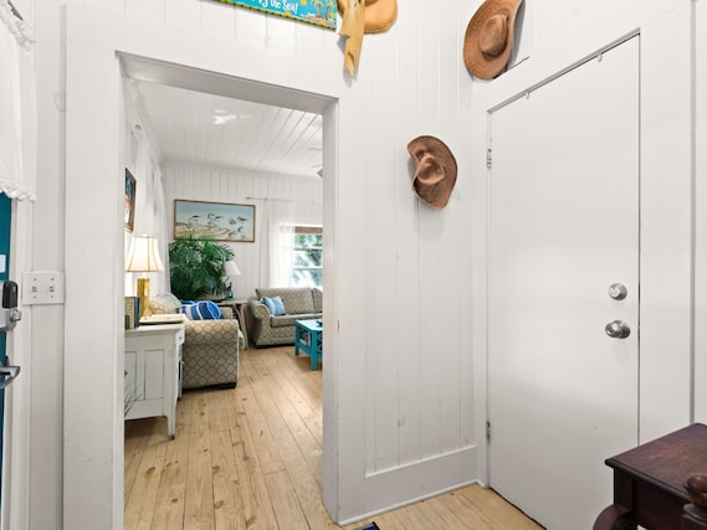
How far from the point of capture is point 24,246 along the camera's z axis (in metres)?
1.24

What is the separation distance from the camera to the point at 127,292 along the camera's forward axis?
3.37 metres

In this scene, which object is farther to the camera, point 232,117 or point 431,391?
point 232,117

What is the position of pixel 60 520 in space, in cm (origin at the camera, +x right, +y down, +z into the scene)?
(-102, 89, 130)

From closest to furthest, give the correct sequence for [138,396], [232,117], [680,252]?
[680,252], [138,396], [232,117]

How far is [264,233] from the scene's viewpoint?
235 inches

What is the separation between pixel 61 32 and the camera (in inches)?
50.8

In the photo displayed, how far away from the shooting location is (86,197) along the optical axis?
130 centimetres

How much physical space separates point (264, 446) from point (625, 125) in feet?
8.20

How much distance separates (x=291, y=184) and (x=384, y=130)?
4596 millimetres

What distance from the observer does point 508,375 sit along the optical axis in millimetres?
1774

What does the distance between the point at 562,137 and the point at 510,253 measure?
1.82ft

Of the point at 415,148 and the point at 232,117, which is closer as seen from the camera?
the point at 415,148

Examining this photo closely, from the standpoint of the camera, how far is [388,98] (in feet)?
5.83

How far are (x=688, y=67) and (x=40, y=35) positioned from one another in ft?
6.94

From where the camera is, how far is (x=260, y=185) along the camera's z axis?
5.92m

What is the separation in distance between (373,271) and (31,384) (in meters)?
1.32

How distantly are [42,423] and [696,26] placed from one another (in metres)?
2.46

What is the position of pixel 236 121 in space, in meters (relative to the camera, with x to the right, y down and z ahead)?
(-1.18, -1.46, 3.73)

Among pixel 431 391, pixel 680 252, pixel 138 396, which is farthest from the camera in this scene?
pixel 138 396

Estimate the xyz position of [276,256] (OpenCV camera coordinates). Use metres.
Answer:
(-1.24, -0.14, 5.96)

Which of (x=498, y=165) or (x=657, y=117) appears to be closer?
(x=657, y=117)

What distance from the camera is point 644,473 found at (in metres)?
0.73
